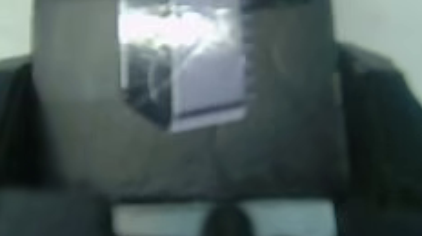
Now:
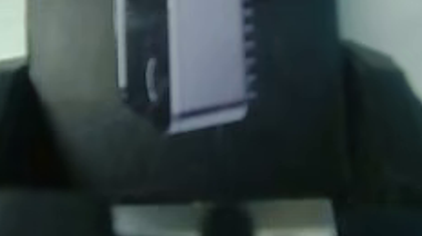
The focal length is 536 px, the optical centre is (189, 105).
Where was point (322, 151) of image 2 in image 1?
moved
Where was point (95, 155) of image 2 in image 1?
moved
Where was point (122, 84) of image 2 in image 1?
moved
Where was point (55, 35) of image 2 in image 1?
moved
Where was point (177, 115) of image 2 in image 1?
moved
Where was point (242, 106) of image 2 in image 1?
moved
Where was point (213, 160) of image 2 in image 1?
moved
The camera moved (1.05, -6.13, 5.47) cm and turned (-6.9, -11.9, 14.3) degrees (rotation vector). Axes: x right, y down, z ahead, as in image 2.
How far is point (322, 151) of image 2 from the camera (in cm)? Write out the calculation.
In image 1: it moved, so can't triangulate
Depth by eye: about 9.1 cm
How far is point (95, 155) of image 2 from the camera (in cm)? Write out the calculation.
In image 1: it moved, so can't triangulate
Depth by eye: about 9.2 cm
